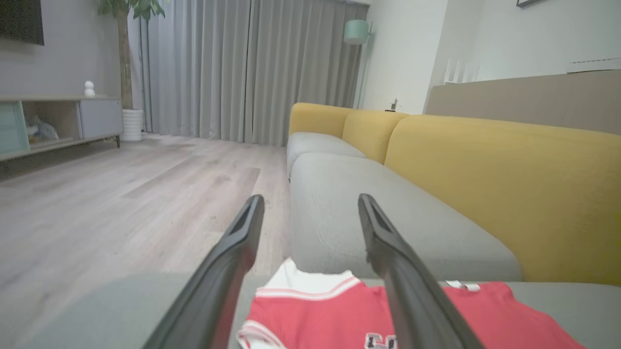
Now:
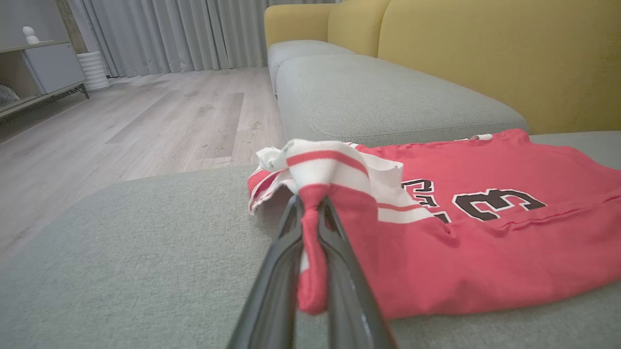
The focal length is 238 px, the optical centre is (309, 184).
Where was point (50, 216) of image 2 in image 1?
[47, 264]
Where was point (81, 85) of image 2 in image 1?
[117, 135]
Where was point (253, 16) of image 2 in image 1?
[281, 105]
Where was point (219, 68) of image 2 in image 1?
[243, 141]
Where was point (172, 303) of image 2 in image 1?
out of view
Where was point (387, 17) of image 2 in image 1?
[396, 134]
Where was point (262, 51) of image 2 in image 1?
[284, 133]
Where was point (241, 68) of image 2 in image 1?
[262, 145]
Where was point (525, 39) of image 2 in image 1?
[513, 185]
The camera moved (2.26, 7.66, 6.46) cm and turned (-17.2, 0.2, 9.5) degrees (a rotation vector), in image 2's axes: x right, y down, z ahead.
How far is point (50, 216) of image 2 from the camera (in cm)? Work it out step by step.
Same point in image 1: (47, 264)
Lens distortion: too large to triangulate
Depth ≈ 78.6 cm
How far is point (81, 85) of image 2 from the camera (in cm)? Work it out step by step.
Same point in image 1: (117, 135)
Lens distortion: too large to triangulate
Depth ≈ 204.7 cm
